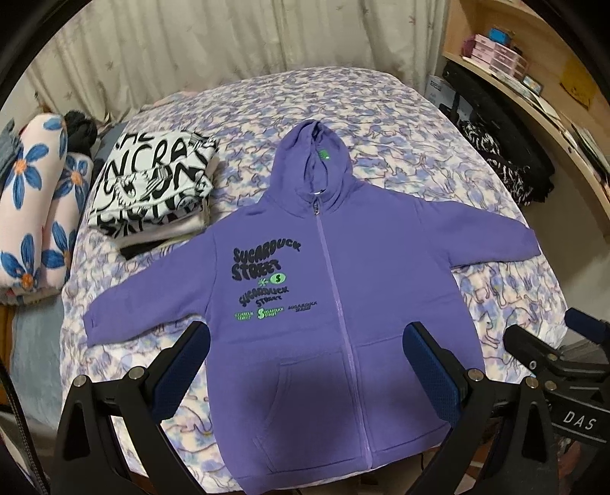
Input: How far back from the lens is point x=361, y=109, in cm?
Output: 73.2 centimetres
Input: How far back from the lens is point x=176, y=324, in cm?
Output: 40.9 centimetres
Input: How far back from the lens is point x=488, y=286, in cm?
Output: 40.9 centimetres
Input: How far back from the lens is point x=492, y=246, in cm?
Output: 46.0 centimetres
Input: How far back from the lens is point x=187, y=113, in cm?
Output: 80.4 centimetres
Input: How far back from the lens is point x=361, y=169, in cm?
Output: 58.5 centimetres
